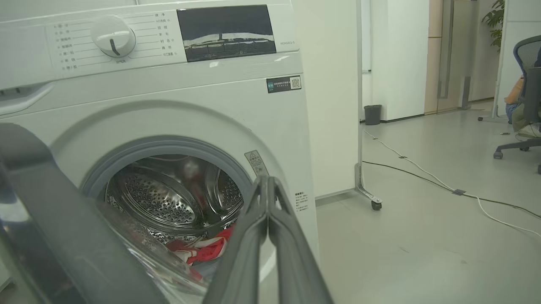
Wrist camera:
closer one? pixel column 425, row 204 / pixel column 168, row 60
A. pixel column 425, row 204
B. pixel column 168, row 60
B
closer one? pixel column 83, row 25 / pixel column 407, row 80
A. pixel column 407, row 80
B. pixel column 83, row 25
B
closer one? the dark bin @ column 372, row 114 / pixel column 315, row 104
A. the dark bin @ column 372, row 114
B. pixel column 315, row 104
B
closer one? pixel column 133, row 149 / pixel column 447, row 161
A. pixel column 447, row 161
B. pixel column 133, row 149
B
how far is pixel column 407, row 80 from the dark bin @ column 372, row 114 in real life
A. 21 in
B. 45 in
A
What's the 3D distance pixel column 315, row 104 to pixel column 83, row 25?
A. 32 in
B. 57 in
A
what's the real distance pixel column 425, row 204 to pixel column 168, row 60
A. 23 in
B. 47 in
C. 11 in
B
